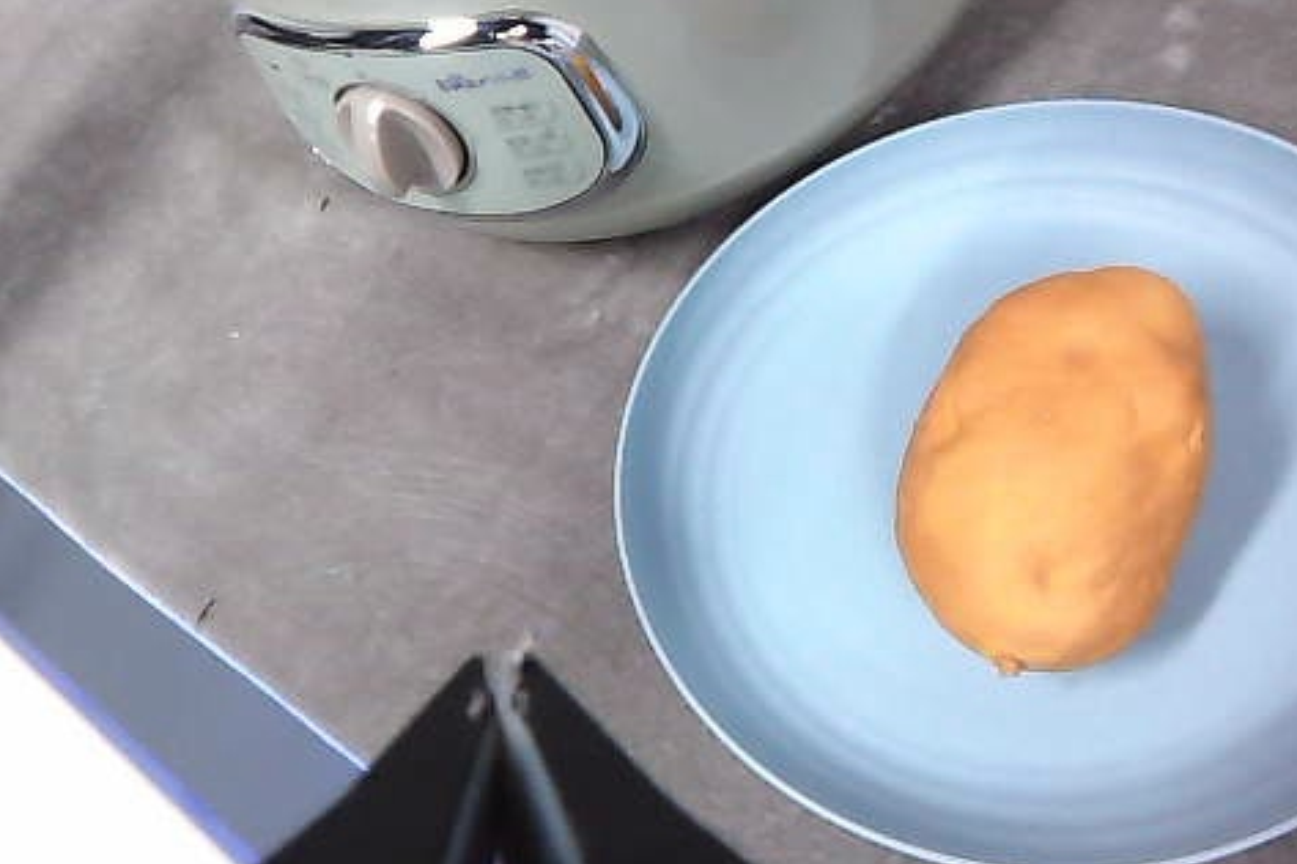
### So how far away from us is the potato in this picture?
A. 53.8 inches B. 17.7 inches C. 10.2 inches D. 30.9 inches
C

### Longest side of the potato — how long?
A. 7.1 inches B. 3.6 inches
B

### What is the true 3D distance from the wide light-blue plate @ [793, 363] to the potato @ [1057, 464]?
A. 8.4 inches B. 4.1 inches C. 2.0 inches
B

